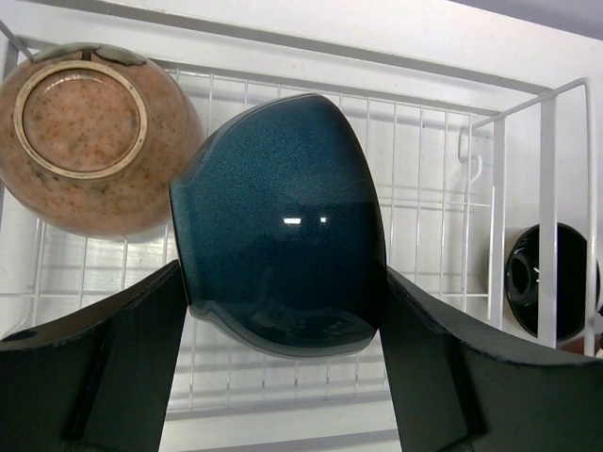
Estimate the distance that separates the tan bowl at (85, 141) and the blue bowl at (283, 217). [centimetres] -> The distance is about 15.0 cm.
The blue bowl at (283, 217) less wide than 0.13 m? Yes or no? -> yes
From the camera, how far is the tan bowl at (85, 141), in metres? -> It's about 0.202 m away.
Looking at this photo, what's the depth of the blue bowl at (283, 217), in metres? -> Close to 0.115 m.
